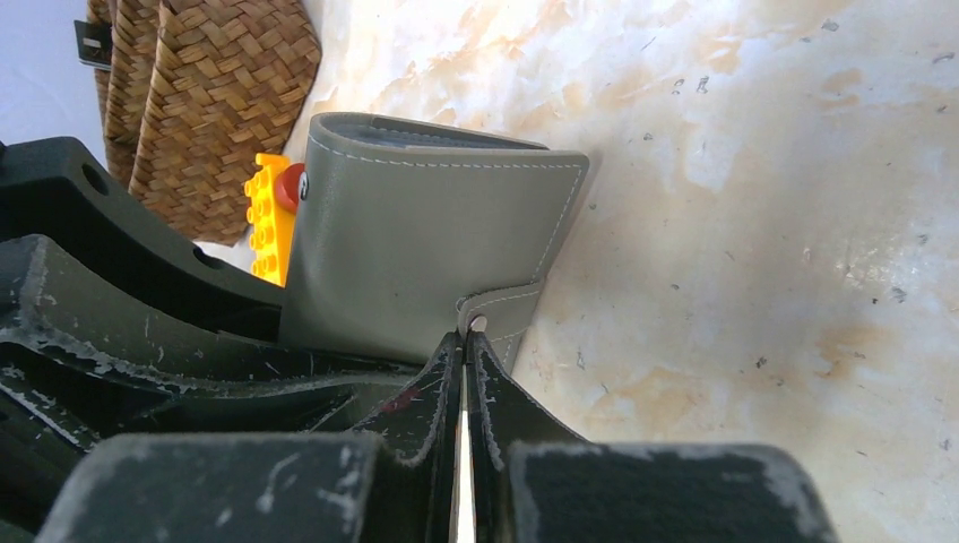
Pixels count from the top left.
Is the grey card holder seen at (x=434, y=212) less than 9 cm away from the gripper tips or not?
yes
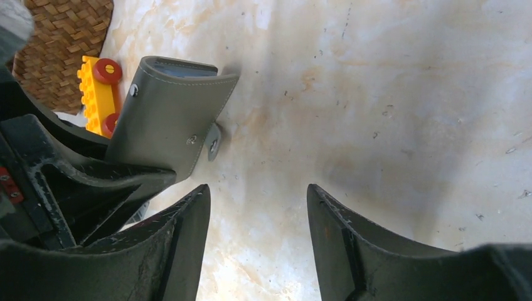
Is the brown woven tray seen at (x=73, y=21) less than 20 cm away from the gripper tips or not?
no
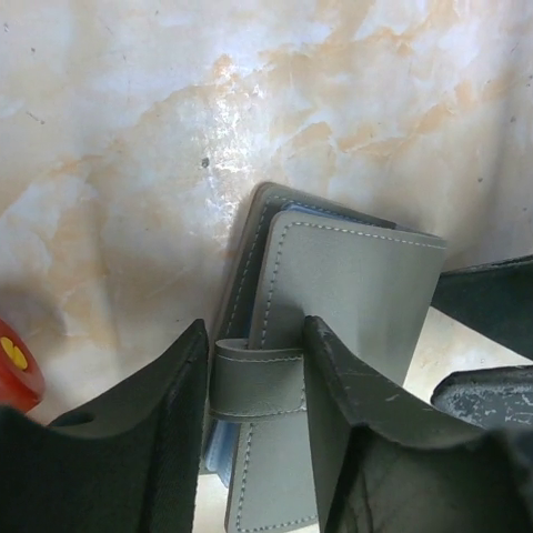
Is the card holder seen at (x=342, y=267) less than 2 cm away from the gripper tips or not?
no
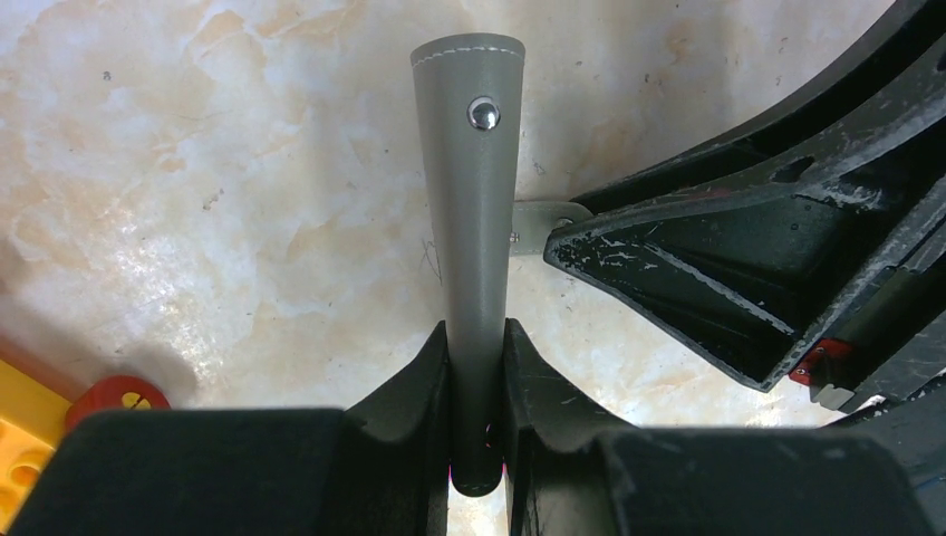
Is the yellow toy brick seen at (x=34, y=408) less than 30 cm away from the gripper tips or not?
yes
